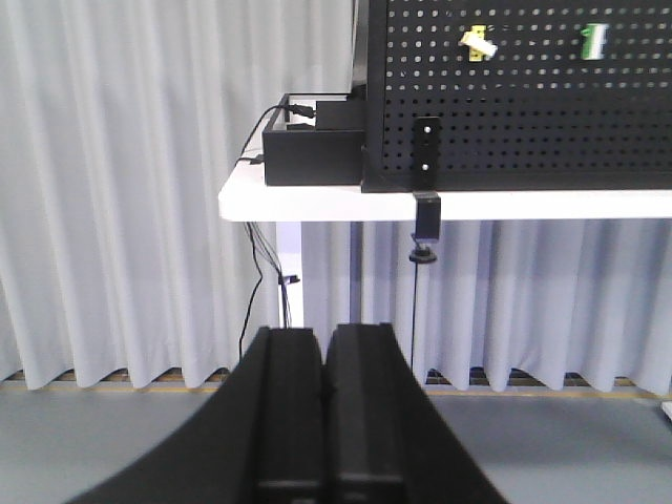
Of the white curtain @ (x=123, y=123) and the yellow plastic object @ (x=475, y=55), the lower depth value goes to the yellow plastic object.
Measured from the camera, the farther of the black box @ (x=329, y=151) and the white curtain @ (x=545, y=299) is the white curtain.
